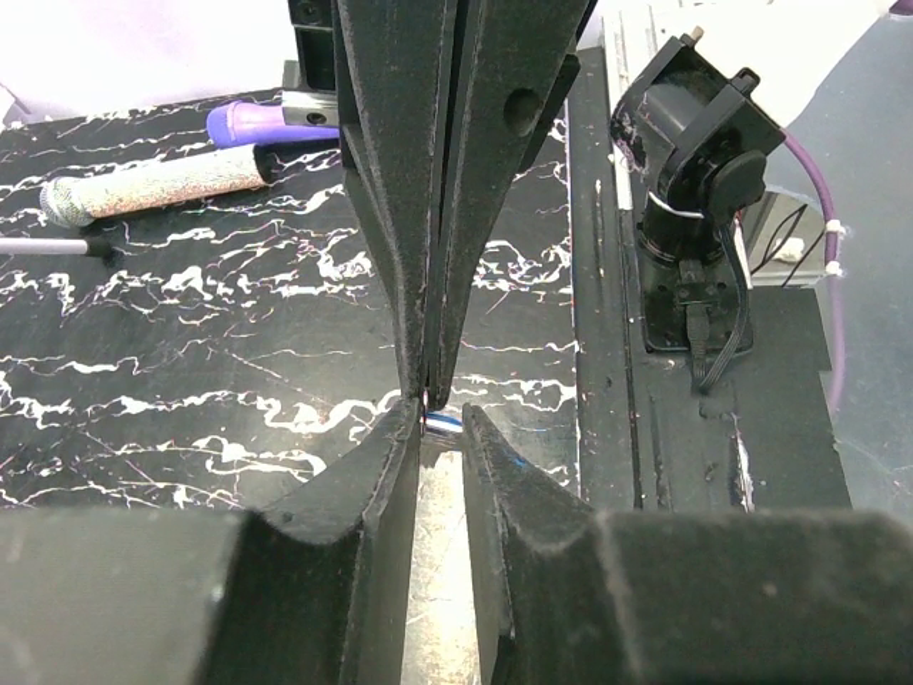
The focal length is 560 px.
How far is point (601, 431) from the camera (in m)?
0.376
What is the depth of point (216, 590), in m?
0.031
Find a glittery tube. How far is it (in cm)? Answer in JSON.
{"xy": [157, 184], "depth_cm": 53.8}
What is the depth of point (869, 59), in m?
0.478
